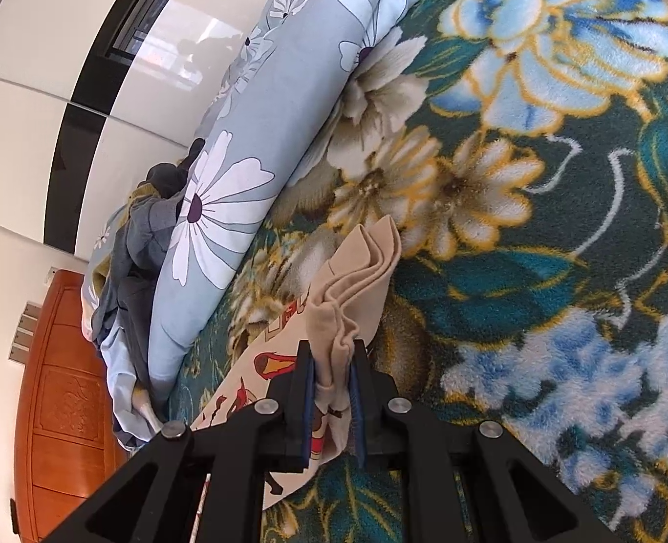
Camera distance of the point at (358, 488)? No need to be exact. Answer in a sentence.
The estimated depth of the point at (358, 488) from the camera is 13 centimeters.
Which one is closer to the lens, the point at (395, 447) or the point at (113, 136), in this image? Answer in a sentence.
Of the point at (395, 447) and the point at (113, 136), the camera is closer to the point at (395, 447).
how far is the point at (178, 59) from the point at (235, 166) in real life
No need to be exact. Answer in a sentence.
distance from the point at (235, 166) to the point at (178, 59) is roughly 143 centimeters
